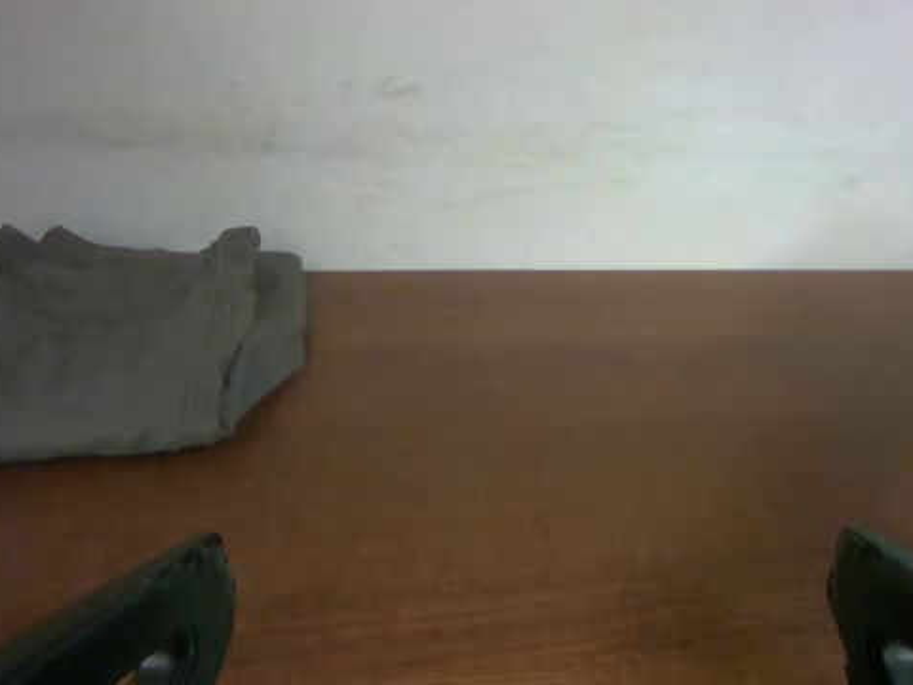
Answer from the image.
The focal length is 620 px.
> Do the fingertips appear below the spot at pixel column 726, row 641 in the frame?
No.
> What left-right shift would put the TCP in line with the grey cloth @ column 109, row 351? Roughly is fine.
29 centimetres to the left.
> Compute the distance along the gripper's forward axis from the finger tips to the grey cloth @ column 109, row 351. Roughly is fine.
30 centimetres ahead.
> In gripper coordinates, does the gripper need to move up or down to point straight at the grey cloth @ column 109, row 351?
Go down.
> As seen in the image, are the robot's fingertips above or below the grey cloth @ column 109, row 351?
In the image, the robot's fingertips are below the grey cloth @ column 109, row 351.
